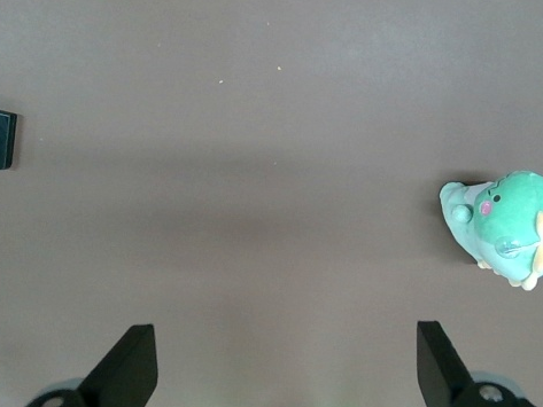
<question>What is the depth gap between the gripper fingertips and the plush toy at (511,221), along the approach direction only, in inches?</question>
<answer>about 12.2 inches</answer>
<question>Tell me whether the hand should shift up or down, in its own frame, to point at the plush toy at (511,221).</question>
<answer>down</answer>
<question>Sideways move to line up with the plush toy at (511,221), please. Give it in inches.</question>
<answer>right by 8.8 inches</answer>
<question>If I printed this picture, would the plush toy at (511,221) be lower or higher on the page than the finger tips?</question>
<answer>higher</answer>
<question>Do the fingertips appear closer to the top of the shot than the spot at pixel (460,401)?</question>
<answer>yes</answer>
